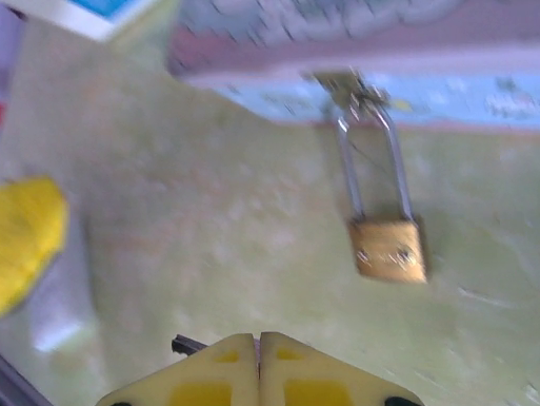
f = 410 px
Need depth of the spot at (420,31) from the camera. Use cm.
11.3 centimetres.

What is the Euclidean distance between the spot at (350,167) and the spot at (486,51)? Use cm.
9.0 centimetres.

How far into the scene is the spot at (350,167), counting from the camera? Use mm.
188 millimetres.

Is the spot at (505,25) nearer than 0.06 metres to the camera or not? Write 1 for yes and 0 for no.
0

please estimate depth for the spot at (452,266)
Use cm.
16.8 centimetres.

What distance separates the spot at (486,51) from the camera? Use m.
0.102 metres.

